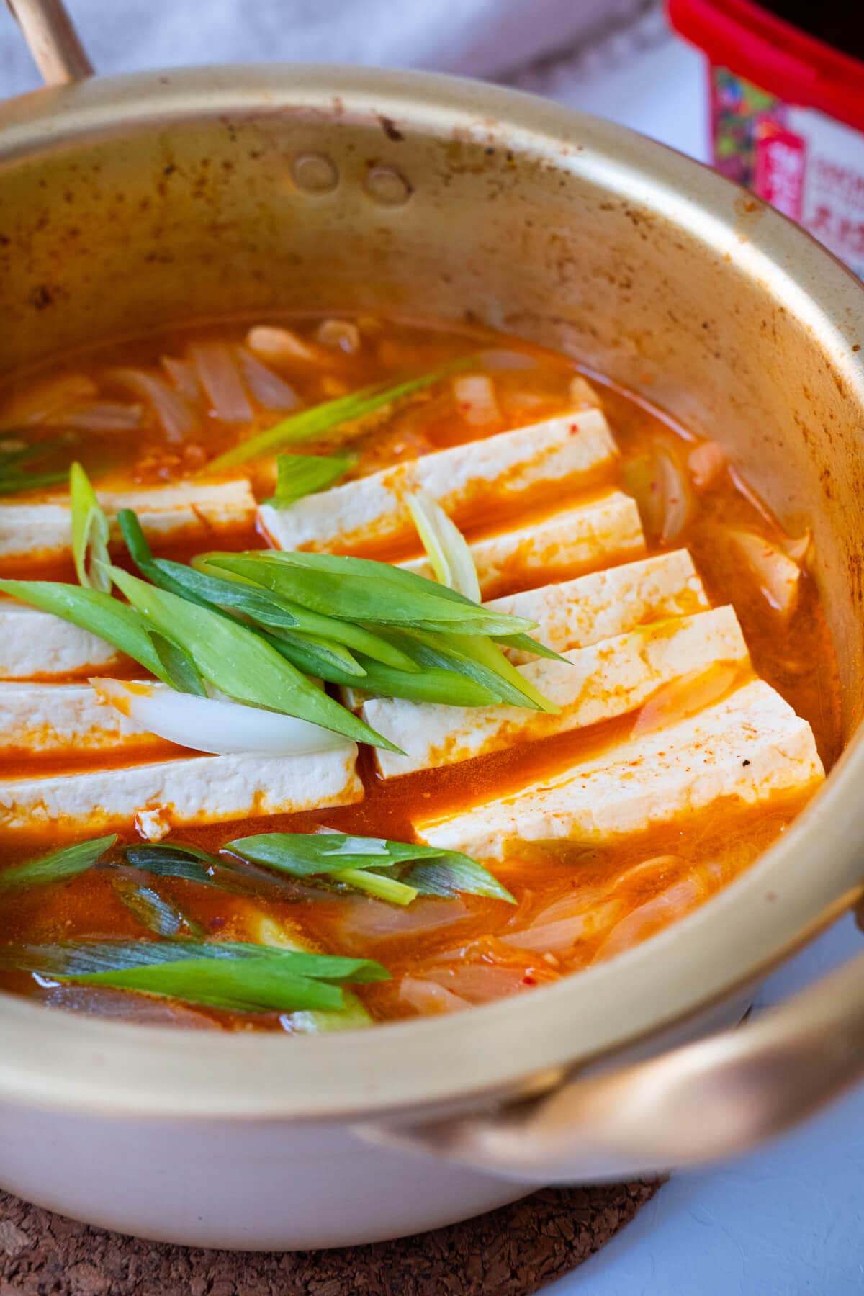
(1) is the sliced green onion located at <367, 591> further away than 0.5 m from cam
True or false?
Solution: False
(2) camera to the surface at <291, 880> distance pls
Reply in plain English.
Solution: Roughly 0.322 m.
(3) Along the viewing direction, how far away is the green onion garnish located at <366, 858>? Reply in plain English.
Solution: Roughly 0.315 m from the viewpoint.
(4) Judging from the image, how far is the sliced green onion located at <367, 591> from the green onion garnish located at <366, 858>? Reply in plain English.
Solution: I get 0.049 m.
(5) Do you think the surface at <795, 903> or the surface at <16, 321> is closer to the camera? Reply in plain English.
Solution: I'd say the surface at <795, 903>.
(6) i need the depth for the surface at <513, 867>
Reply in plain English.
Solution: The surface at <513, 867> sits about 0.322 m away.
